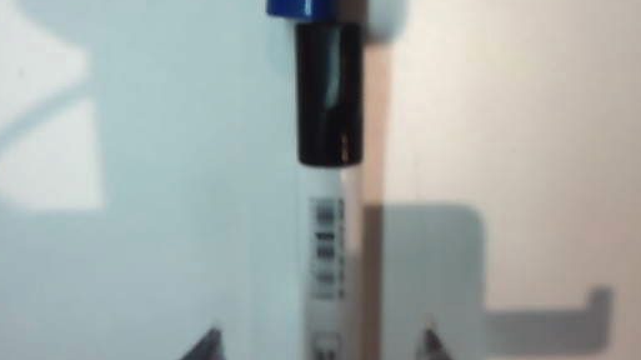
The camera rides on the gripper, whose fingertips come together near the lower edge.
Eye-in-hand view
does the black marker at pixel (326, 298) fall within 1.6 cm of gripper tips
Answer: nope
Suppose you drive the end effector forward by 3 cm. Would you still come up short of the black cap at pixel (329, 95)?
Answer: yep
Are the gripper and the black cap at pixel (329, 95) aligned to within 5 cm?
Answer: yep
